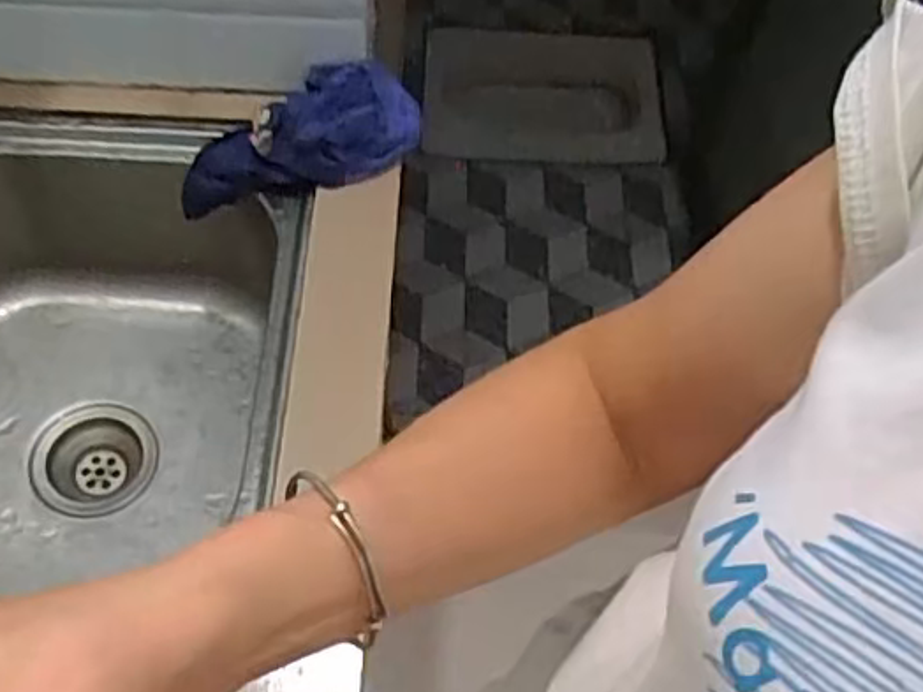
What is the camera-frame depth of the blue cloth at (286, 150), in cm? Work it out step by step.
Edges: (187, 171), (420, 118)
True size across the view ≈ 19.1 cm
Size in the image = √((420 − 187)² + (171 − 118)²) = 239 px
Focal length ≈ 1000 px
Distance from the camera = focal length × true size ÷ size in the image = 1000 × 19.1 ÷ 239 = 79.9 cm
